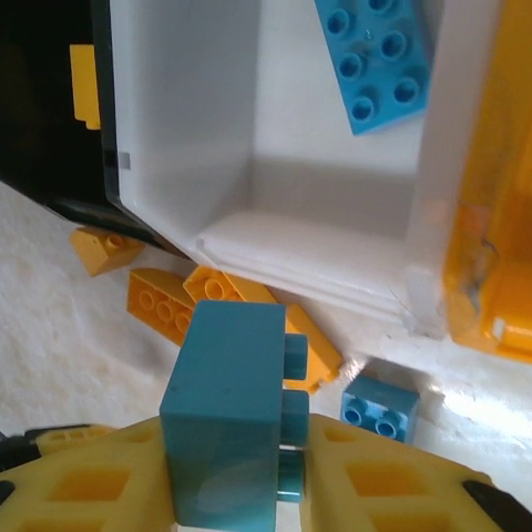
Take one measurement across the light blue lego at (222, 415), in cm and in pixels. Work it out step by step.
Physical size ≈ 2.7 cm
Opposite edges: (159, 412), (307, 420)
Size in pixels = √((307 - 159)² + (420 - 412)²) = 148 px
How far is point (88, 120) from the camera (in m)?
0.24
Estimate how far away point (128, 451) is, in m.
0.07
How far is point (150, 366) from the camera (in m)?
0.33
